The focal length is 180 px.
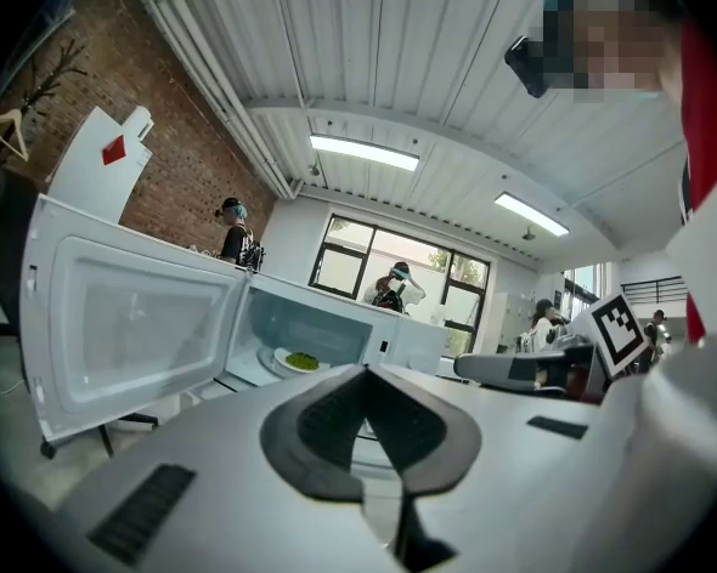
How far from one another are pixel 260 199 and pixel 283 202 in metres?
0.424

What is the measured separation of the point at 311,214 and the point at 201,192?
4.755 feet

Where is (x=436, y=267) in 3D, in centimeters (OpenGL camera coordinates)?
(115.9, 27.1, -256.1)

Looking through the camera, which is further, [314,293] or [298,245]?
[298,245]

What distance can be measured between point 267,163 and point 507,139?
7.295 feet

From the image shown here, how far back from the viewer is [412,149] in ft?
4.424

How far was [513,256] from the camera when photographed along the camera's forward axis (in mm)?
2375

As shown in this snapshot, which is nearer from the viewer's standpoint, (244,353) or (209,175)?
(244,353)

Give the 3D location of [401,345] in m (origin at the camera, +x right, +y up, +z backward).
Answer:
(0.063, -0.088, -0.262)

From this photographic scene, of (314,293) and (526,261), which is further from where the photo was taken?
(526,261)

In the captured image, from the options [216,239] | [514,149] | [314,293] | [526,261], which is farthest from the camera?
[526,261]

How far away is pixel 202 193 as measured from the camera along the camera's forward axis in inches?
48.61

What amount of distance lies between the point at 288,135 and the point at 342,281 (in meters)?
1.927

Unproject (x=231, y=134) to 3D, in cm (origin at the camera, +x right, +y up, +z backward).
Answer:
(-122.1, 141.4, -119.8)

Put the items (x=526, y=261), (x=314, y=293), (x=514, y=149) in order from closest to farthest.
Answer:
(x=314, y=293) < (x=514, y=149) < (x=526, y=261)

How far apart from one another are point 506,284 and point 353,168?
9.237 feet

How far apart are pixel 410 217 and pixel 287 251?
177.4 centimetres

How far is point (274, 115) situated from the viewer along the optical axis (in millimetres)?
1236

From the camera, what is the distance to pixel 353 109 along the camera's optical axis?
1.002 metres

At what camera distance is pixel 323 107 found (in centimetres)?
101.0

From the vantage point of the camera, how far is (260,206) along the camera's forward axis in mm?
2112

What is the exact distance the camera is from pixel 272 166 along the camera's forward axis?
5.384 ft

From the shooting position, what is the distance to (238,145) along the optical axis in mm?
1350
